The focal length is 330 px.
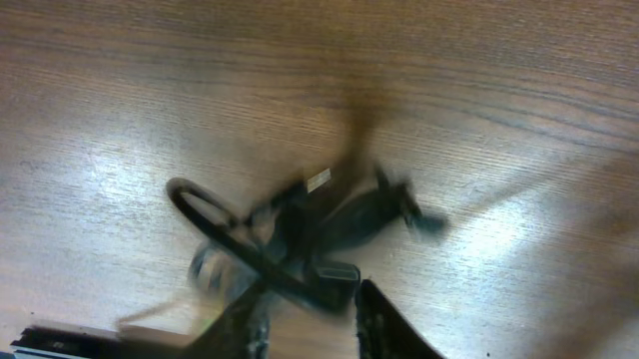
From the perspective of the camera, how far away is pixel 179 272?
30.6 cm

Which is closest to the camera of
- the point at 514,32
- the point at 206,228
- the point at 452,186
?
the point at 514,32

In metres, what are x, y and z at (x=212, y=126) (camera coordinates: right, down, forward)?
(-0.077, -0.038, 0.230)

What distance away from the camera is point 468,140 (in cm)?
21.6

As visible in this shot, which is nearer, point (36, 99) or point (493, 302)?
point (36, 99)

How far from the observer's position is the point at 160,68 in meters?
0.214

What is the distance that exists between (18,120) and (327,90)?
237 millimetres

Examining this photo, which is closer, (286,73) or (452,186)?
(286,73)

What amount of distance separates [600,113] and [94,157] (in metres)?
0.356

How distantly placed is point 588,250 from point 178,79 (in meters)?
0.328

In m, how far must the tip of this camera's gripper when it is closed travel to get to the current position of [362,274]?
0.198

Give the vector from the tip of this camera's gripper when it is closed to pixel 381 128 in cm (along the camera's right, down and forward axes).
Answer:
(4.2, -6.9, 12.3)

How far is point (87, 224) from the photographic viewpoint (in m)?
0.289

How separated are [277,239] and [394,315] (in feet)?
0.661

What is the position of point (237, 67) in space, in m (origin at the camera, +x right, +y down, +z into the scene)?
(-0.054, -0.073, 0.209)

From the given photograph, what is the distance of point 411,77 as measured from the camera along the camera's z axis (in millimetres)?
200

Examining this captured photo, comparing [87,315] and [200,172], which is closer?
[200,172]

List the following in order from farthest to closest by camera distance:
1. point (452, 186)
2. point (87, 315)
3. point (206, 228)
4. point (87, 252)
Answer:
point (87, 315) > point (87, 252) > point (206, 228) > point (452, 186)

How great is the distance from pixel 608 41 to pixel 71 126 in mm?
357

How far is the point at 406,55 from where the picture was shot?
0.195m

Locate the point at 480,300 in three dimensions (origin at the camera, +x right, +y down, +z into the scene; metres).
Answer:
(0.142, 0.107, 0.284)

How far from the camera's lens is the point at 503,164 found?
0.221 metres

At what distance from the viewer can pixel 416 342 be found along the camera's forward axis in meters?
0.061

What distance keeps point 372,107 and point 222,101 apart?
10.2 centimetres

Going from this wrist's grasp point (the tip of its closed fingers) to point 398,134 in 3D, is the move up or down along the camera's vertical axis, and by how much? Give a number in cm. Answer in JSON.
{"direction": "up", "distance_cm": 6.5}

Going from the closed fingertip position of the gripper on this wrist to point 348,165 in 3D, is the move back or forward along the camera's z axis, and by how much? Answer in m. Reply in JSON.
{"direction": "forward", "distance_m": 0.138}

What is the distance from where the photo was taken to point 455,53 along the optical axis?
0.192 metres
